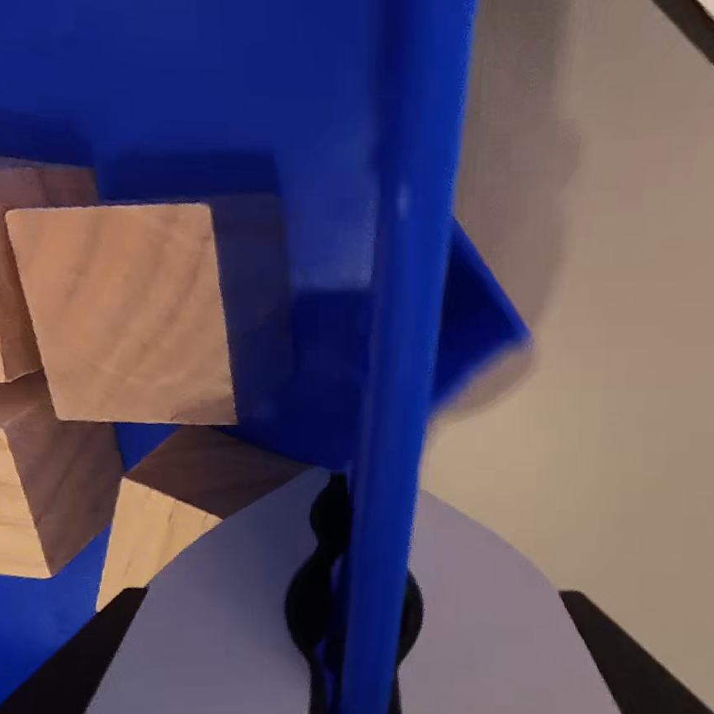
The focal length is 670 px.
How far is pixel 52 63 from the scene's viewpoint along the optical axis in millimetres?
155

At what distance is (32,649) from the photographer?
0.635 feet

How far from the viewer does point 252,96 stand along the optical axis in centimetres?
14.8

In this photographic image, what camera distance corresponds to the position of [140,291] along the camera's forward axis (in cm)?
12.4

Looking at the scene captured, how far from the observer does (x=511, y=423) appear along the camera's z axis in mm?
386
